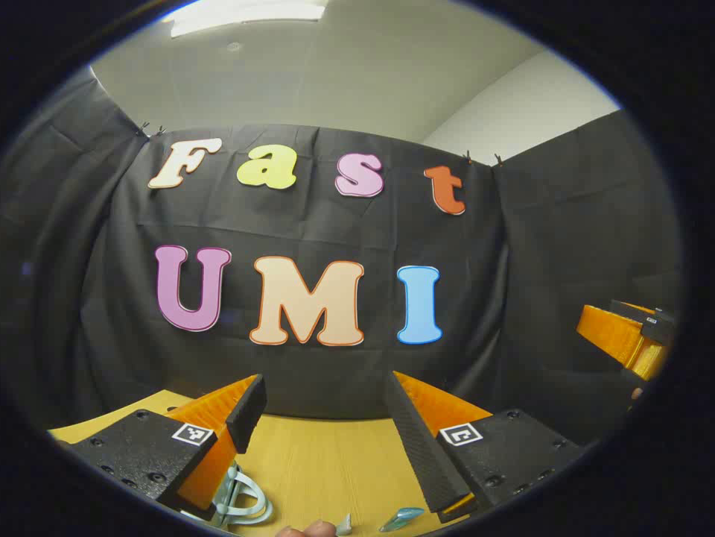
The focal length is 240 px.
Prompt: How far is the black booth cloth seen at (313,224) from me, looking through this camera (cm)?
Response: 70.3

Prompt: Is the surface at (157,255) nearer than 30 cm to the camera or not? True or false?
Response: false

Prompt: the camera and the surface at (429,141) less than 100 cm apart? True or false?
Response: false

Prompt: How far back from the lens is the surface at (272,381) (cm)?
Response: 62.5

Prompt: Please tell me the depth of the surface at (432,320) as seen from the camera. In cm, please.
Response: 74.4

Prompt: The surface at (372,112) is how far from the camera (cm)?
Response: 198.4

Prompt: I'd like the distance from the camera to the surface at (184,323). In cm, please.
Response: 58.5

